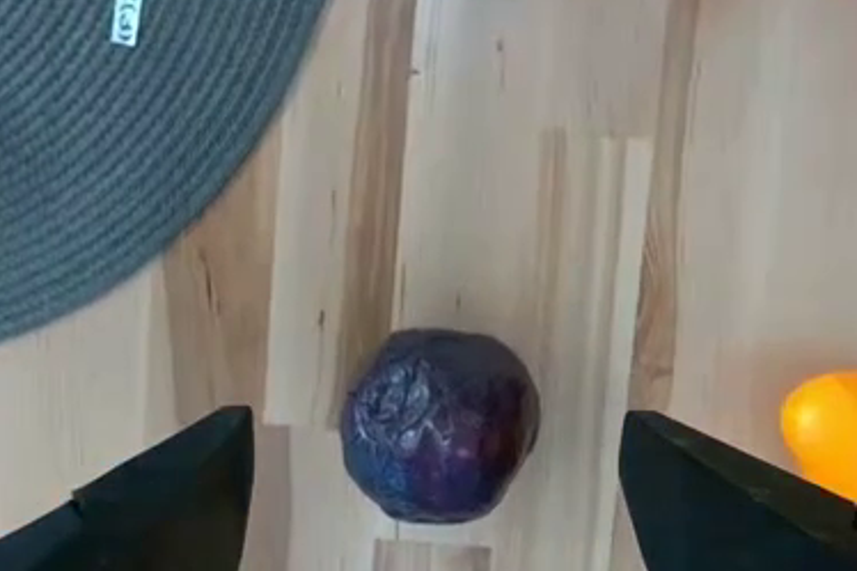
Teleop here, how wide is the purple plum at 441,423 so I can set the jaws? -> 62 millimeters
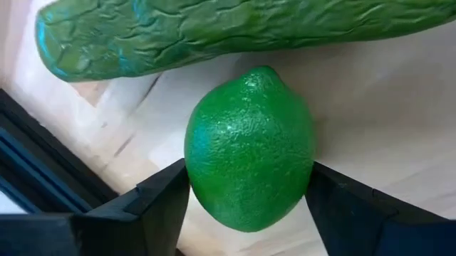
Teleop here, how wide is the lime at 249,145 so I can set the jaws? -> 52 millimeters
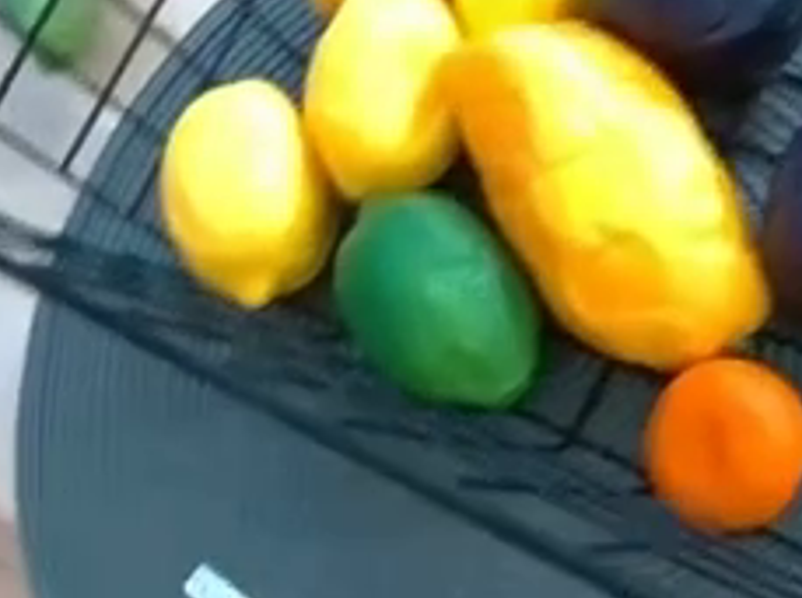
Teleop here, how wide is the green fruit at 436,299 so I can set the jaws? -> 58 millimeters
